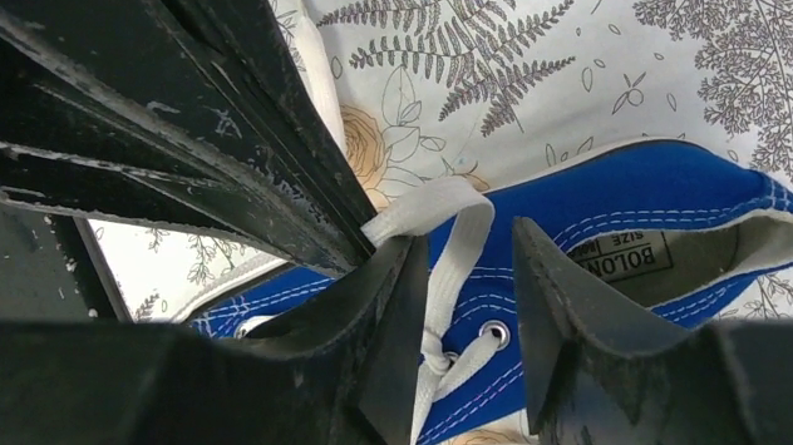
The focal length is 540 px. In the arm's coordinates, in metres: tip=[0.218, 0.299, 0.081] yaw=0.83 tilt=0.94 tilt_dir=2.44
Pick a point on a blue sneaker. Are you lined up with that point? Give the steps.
Blue sneaker: at (675, 222)
Where the gripper would land if lowered vertically: (469, 229)
Gap right in the image ≈ 0.060 m
Gap up in the image ≈ 0.001 m
Image right, in the arm's axes = (cos(yaw), sin(yaw)) = (cos(0.83), sin(0.83)) = (0.675, 0.738)
Image up, in the arm's axes = (-sin(yaw), cos(yaw)) = (-0.738, 0.675)
Move = gap right * image right + gap up * image up = 0.060 * (0.675, 0.738) + 0.001 * (-0.738, 0.675) = (0.040, 0.045) m
Target = tip + move = (0.218, 0.299) + (0.040, 0.045) = (0.258, 0.344) m
Distance to move = sqrt(0.040^2 + 0.045^2) = 0.060 m
Lined up (within 0.02 m)? 0.060 >= 0.02, so no
